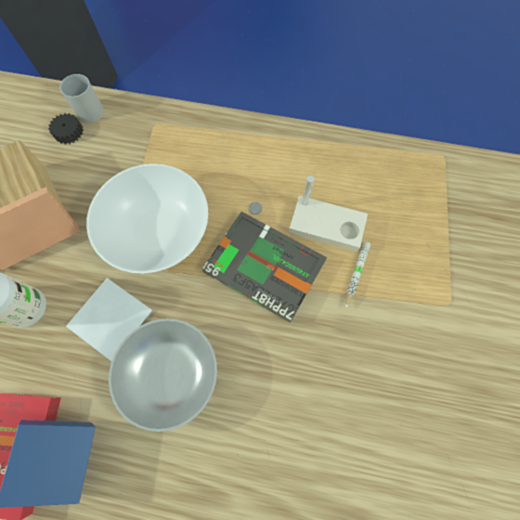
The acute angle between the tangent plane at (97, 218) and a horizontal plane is 63°.
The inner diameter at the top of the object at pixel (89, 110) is 45 mm.
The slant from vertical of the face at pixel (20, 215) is 25°.
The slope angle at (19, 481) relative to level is 29°.
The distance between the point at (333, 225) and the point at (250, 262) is 141 mm.
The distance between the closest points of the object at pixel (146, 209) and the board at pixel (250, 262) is 29 mm.
